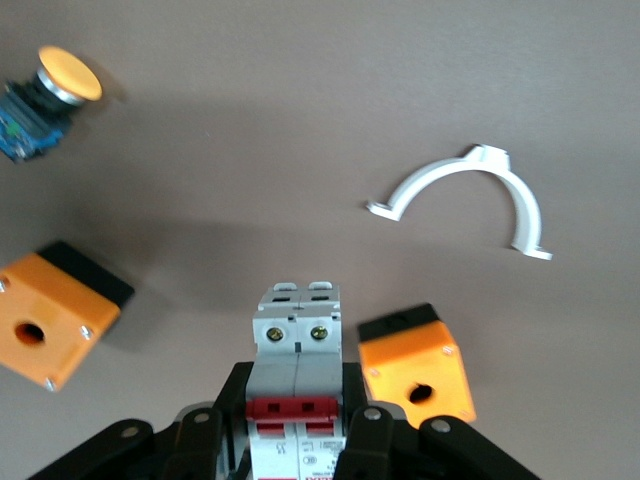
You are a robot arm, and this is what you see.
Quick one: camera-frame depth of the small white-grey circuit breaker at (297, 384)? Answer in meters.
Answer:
0.143m.
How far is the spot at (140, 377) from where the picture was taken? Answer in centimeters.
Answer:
37.0cm.
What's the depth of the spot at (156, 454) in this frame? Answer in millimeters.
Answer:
107mm.
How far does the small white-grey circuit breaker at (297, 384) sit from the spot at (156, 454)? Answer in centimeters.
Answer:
5.2cm.
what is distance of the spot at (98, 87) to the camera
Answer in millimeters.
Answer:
270mm.
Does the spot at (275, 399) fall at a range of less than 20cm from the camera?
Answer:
Yes.
